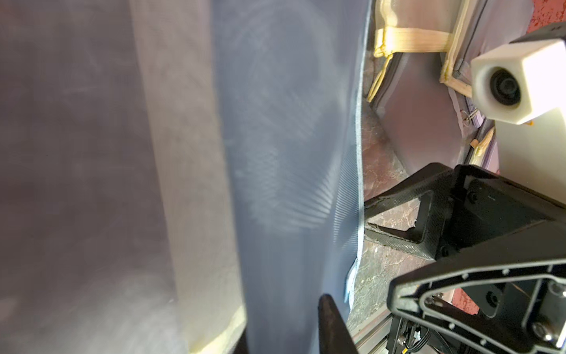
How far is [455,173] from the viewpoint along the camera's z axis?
170 millimetres

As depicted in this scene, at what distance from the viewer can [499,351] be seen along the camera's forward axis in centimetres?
12.0

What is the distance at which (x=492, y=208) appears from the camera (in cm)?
14.8

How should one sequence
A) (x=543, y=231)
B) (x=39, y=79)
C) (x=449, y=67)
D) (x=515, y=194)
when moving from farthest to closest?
(x=449, y=67) → (x=515, y=194) → (x=543, y=231) → (x=39, y=79)

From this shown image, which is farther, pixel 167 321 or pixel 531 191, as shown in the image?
pixel 531 191

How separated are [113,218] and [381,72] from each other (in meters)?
0.176

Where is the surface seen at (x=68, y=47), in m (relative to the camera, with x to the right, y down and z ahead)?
(-0.059, -0.034, 0.074)

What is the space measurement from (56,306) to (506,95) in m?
0.201

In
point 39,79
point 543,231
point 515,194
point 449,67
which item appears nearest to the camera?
point 39,79

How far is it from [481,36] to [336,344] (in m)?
0.310

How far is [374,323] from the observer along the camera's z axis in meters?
0.307

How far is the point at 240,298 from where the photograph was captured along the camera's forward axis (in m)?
0.149

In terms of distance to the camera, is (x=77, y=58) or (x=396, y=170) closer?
(x=77, y=58)

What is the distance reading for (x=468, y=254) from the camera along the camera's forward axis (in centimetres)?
11.6

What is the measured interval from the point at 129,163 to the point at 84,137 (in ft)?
0.048

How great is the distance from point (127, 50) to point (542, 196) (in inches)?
7.94

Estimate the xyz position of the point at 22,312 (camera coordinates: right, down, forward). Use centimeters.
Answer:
(-7.8, 3.8, 8.6)

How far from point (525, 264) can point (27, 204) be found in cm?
17.3

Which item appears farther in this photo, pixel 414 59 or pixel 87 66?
pixel 414 59

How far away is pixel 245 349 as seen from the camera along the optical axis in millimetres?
73

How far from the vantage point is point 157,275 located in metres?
0.113

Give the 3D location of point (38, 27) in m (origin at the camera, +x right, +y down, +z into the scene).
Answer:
(-0.063, -0.036, 0.070)

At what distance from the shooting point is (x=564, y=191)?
0.128 m
